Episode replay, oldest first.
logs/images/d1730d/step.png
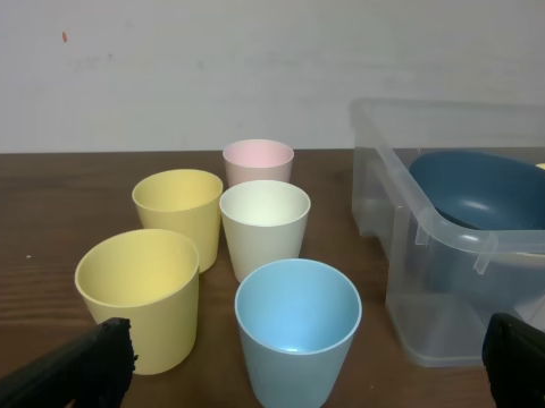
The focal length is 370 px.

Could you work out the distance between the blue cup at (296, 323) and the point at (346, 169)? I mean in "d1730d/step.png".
Approx. 0.337 meters

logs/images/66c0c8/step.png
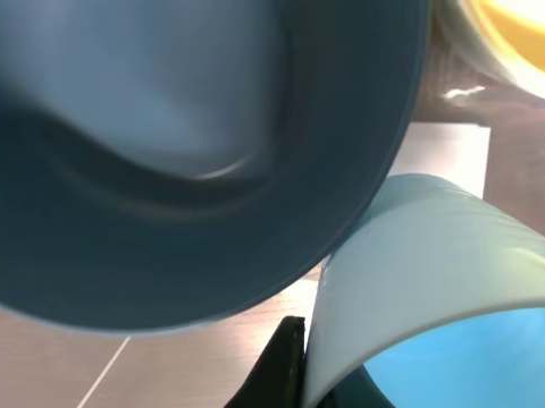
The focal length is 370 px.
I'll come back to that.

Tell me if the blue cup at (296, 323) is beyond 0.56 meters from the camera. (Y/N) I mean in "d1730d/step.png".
N

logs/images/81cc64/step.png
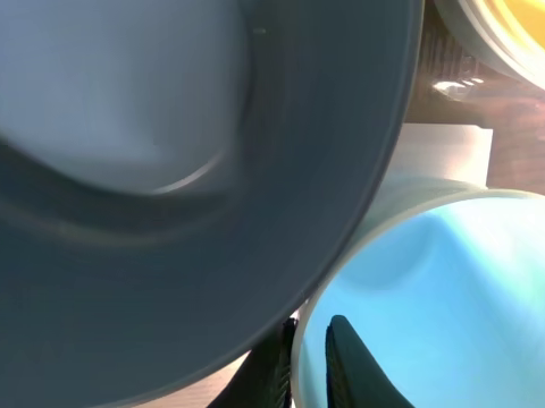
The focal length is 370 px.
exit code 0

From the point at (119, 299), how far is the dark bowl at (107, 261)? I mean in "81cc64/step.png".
Approx. 0.020 meters

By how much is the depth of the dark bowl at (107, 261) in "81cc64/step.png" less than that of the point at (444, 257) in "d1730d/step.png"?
0.089 meters

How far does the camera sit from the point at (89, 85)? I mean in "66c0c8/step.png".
Approx. 0.162 meters

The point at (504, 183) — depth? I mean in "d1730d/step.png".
Approx. 0.378 meters

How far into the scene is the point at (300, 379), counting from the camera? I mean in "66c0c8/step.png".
Approx. 0.070 meters

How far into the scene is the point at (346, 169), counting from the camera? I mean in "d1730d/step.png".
Approx. 0.565 meters

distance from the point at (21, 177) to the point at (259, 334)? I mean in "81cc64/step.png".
Approx. 0.112 meters

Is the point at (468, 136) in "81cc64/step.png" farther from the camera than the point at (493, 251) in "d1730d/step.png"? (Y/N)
N

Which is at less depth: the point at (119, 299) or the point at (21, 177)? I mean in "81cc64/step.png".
The point at (119, 299)

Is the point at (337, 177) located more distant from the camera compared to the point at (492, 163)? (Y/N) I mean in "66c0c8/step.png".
N

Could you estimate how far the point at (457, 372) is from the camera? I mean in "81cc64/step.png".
Approx. 0.119 meters

